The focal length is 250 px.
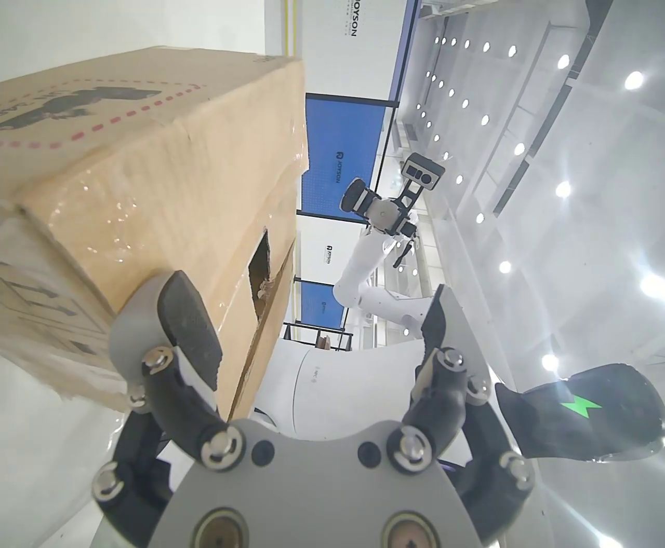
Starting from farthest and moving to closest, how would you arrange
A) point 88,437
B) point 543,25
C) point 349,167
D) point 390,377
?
point 543,25, point 349,167, point 390,377, point 88,437

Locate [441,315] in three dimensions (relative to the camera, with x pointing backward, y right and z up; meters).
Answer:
(-0.103, 0.051, -0.015)

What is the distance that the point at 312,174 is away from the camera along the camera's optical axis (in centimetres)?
309.6

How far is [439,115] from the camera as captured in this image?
705.3cm

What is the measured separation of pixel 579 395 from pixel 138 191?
0.687 metres

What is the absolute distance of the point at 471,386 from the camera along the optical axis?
75 millimetres

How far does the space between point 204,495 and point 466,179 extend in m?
7.671

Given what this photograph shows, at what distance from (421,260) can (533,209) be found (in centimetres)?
249.8

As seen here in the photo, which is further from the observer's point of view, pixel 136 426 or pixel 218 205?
pixel 218 205

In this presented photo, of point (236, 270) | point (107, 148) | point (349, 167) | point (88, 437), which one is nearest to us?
point (107, 148)

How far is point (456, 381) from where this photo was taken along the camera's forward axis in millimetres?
70

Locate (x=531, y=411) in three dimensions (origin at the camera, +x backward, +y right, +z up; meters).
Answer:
(-0.475, 0.432, -0.271)

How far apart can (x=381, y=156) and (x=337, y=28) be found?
123.2cm

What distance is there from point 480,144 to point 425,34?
3348 mm

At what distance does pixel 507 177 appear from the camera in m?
5.130

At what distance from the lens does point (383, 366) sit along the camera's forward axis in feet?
1.761

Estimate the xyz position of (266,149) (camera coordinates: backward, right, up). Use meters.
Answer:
(-0.192, -0.040, 0.100)

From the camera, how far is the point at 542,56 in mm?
4278

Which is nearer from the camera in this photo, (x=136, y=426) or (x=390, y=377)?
(x=136, y=426)

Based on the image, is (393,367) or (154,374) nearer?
(154,374)

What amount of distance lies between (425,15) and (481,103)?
268.9 centimetres

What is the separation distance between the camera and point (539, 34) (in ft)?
13.913

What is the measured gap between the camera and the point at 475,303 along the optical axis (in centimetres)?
523.0
